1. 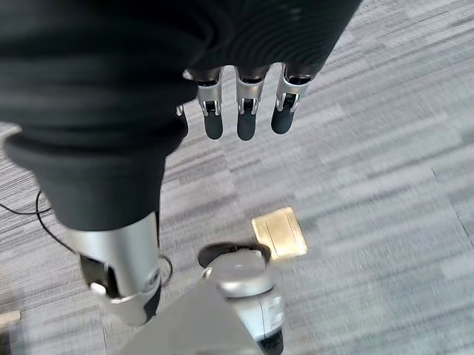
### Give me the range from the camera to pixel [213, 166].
approx. 65.0 centimetres

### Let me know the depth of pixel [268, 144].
approx. 63.0 centimetres

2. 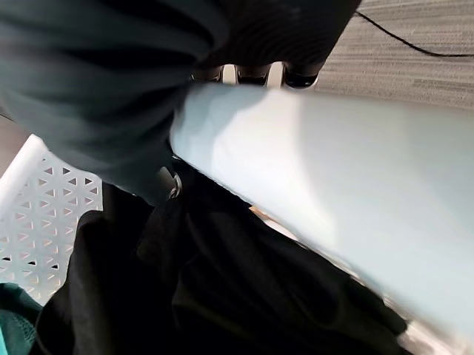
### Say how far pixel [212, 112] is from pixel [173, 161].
approx. 3.3 centimetres

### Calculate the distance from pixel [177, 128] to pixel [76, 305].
approx. 8.9 centimetres

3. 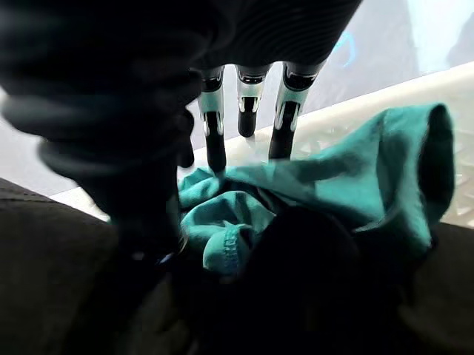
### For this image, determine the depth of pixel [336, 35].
approx. 7.9 centimetres

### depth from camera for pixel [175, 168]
approx. 8.1 centimetres

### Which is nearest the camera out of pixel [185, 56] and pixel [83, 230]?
pixel [185, 56]

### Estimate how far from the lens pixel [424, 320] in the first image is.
approx. 51.4 centimetres

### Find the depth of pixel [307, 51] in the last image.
approx. 8.3 centimetres

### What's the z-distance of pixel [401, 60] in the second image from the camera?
approx. 65.5 centimetres

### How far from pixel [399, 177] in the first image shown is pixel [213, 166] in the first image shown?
approx. 46.2 centimetres

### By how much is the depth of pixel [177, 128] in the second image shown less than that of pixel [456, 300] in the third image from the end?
41.5 centimetres

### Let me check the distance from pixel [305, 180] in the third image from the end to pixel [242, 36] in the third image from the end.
approx. 56.5 centimetres

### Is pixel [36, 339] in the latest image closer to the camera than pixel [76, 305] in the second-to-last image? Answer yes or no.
yes

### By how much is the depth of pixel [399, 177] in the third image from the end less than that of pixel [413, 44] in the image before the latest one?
8.8 centimetres

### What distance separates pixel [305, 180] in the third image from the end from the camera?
approx. 59.8 centimetres

